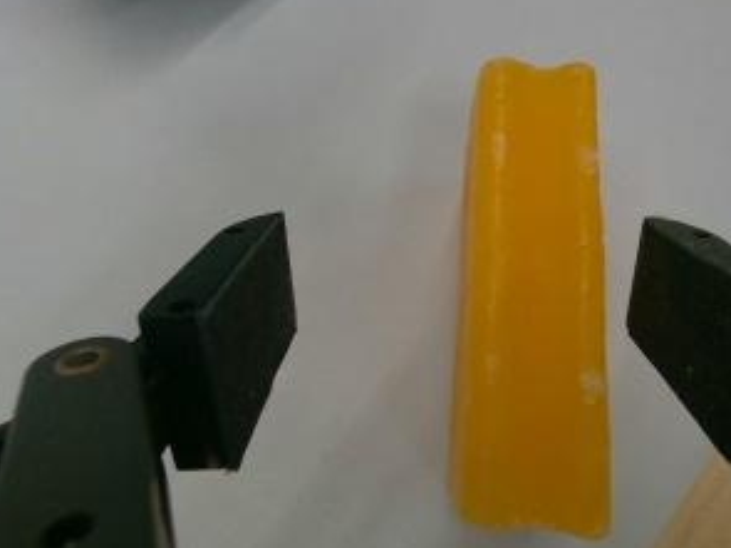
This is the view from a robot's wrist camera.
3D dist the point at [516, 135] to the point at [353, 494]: 0.114m
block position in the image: [534, 303]
